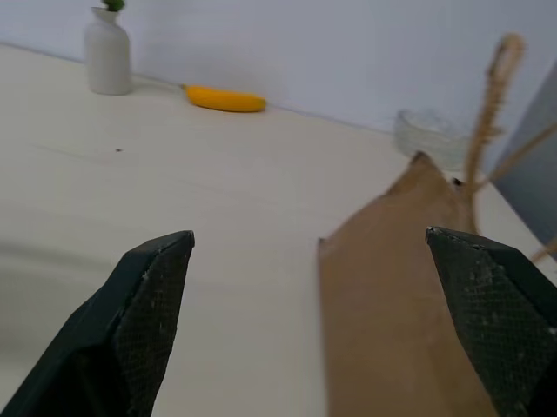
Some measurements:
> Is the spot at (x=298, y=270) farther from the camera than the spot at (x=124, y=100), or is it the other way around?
The spot at (x=124, y=100)
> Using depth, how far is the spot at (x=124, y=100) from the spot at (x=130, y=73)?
5.9 cm
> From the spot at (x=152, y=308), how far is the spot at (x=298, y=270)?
25.9 cm
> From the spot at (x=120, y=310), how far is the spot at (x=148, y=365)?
1.6 cm
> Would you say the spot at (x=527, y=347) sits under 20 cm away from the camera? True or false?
True
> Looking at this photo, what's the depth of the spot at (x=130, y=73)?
64.0 cm
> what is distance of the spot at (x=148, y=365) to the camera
7.0 cm
